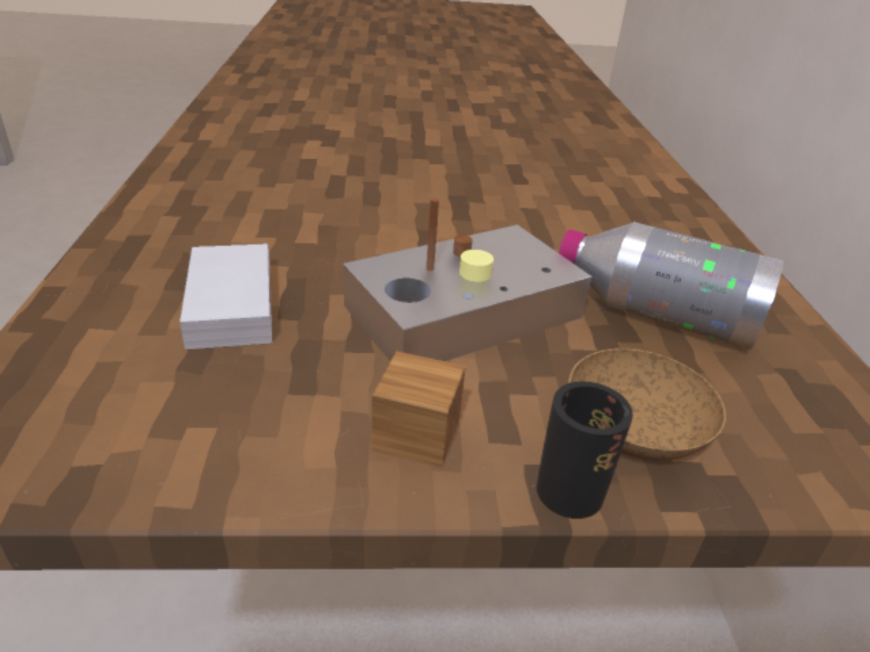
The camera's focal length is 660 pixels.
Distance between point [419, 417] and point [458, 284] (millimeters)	131 mm
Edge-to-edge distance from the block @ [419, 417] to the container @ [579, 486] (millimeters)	49 mm
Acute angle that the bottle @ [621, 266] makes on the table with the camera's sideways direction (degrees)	27 deg
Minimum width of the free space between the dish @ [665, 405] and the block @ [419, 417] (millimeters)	62 mm
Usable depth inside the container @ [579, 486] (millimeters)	55 mm
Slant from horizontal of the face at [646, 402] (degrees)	0 deg
